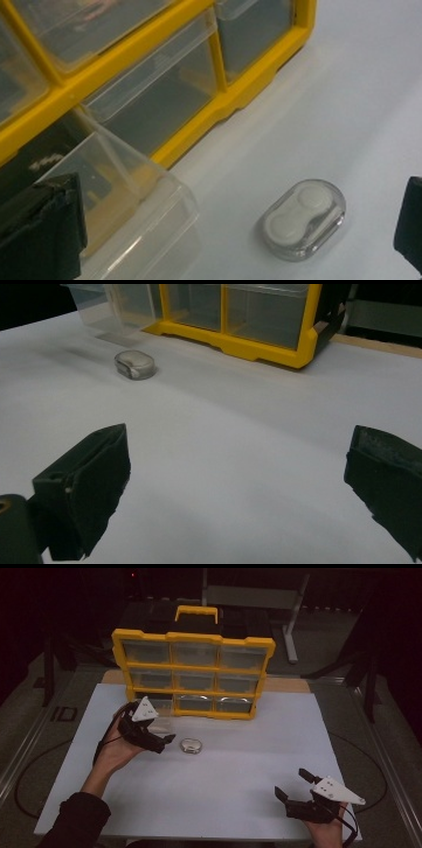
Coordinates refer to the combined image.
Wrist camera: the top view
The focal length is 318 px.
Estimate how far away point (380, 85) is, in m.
0.30
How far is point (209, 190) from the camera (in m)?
0.27
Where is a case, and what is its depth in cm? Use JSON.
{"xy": [301, 219], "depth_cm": 21.7}
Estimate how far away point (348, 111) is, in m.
0.29
